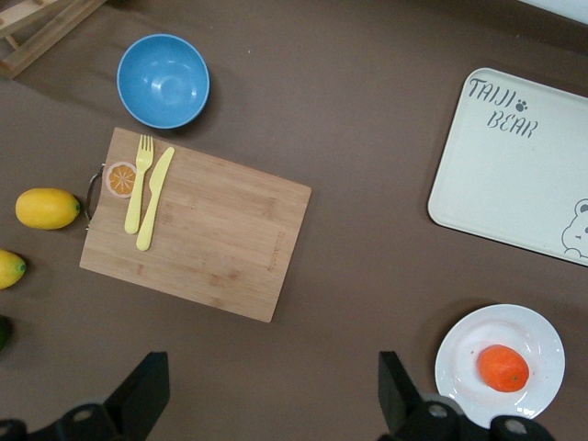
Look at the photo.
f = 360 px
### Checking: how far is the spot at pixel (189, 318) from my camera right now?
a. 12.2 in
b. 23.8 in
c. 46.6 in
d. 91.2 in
b.

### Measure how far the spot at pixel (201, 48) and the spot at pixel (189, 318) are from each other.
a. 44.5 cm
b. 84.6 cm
a.

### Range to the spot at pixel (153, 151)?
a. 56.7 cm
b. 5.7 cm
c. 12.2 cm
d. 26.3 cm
a.

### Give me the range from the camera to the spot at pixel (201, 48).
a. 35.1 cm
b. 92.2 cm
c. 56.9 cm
c.

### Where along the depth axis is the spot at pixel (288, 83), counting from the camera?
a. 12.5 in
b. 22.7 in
b.

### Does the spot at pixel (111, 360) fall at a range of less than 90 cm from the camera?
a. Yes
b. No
a.

